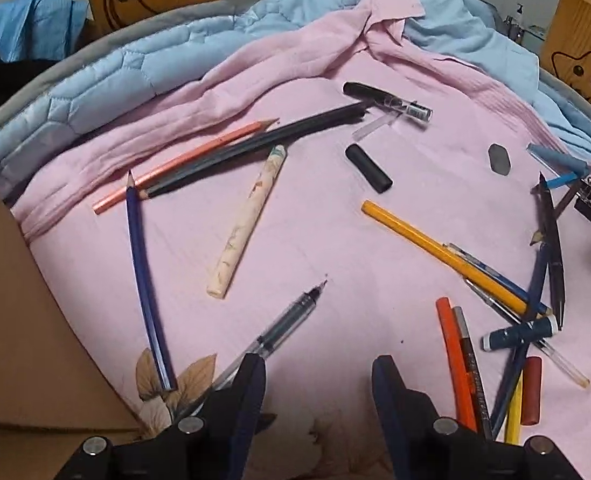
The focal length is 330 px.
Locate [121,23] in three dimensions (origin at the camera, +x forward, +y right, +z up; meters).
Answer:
(0.203, -0.146, 0.184)

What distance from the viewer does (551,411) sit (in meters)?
0.123

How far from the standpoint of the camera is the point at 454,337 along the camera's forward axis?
0.501 ft

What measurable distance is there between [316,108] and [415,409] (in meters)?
0.225

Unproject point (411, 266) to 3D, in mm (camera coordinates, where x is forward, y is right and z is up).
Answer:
(181, 66, -14)

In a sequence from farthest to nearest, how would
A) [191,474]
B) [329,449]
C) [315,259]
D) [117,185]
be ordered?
[117,185], [315,259], [329,449], [191,474]

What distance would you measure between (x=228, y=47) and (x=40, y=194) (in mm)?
186

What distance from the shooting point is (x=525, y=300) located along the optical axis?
0.534ft

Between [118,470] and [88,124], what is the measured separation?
8.74 inches

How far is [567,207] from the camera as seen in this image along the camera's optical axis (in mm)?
210

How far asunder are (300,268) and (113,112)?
0.176 meters

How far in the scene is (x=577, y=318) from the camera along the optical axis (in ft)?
0.502

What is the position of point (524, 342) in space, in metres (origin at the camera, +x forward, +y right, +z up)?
(0.140, 0.123, -0.052)

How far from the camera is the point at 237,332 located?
0.526 ft

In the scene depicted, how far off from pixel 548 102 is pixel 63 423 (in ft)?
1.528

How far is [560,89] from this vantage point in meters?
0.263

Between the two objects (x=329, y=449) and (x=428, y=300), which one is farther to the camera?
(x=428, y=300)

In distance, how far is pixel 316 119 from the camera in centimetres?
23.1

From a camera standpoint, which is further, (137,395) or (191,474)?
(137,395)

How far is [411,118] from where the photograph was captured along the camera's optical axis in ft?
0.856

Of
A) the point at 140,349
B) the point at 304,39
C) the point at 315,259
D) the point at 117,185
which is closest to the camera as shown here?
the point at 140,349

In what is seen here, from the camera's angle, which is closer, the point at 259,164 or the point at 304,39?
the point at 259,164

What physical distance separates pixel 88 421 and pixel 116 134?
7.33 inches
